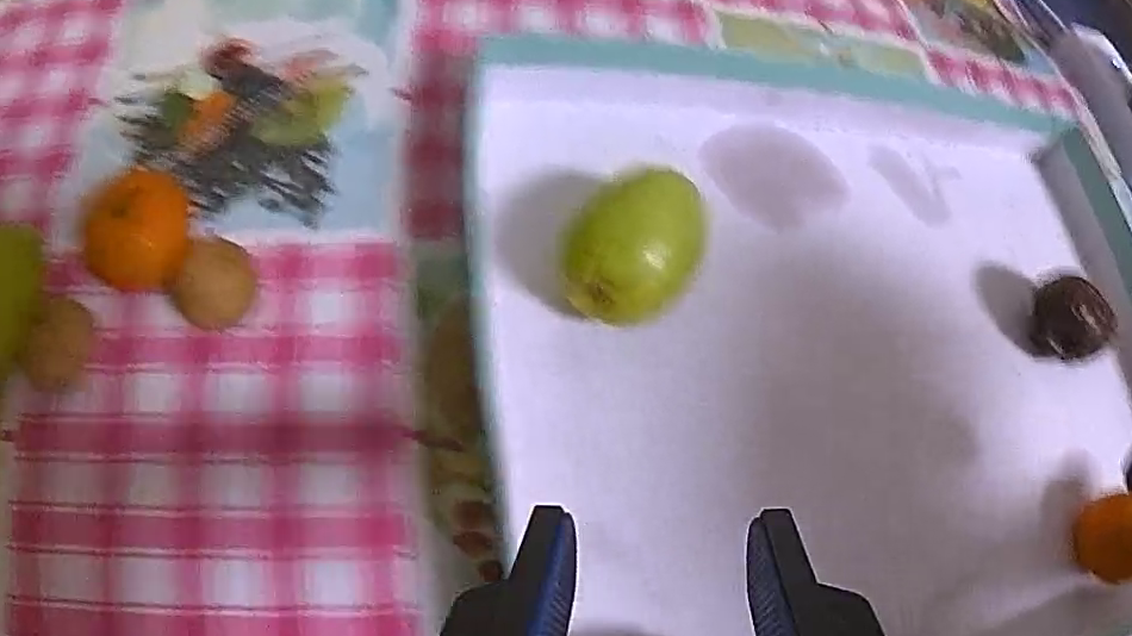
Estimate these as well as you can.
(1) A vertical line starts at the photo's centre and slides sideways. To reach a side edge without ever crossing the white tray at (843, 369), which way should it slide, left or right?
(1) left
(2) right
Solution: (1)
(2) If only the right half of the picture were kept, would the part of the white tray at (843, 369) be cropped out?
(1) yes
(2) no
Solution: (2)
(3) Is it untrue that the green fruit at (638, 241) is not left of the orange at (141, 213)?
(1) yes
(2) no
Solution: (2)
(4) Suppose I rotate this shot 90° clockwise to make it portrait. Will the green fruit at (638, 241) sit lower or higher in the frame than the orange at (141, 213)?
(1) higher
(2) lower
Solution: (2)
